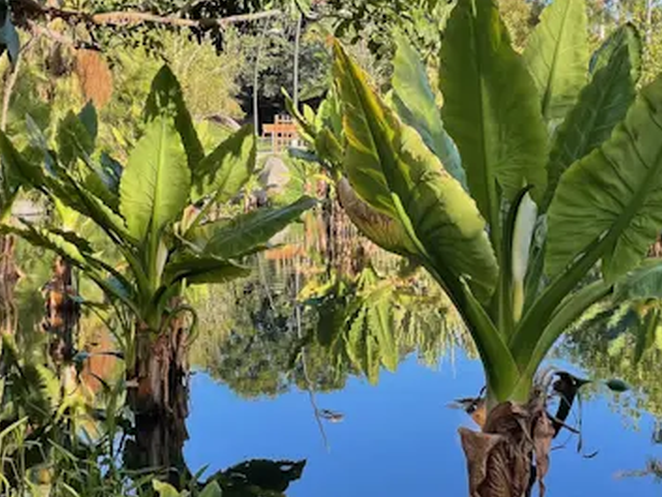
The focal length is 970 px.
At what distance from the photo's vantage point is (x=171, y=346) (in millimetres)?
4332

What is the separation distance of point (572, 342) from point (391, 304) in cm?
179

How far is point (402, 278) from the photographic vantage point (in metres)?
9.05

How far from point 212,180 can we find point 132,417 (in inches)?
44.1

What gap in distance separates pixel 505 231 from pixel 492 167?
212 millimetres

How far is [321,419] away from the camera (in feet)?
15.2

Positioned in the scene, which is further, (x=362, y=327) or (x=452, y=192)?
(x=362, y=327)

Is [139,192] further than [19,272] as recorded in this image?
No

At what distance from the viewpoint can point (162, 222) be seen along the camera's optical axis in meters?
4.12

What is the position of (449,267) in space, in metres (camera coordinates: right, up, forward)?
(0.30, -0.04, 2.44)

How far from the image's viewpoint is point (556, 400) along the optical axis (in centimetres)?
483

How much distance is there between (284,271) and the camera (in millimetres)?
10297

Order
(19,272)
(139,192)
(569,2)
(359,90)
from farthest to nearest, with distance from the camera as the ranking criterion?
(19,272)
(139,192)
(569,2)
(359,90)

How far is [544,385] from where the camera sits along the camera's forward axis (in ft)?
8.09

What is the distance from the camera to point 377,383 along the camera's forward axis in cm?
535

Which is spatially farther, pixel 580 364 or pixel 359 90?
pixel 580 364

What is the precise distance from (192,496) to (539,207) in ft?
5.57

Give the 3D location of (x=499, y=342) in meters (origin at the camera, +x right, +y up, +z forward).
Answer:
(0.43, -0.23, 2.45)

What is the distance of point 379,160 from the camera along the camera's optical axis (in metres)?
2.30

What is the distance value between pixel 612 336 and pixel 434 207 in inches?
178

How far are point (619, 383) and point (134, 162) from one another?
2.08 m

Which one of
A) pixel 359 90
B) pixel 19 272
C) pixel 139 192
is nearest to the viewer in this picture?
pixel 359 90

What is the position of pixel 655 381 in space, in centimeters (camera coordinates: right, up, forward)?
(172, -70, 513)
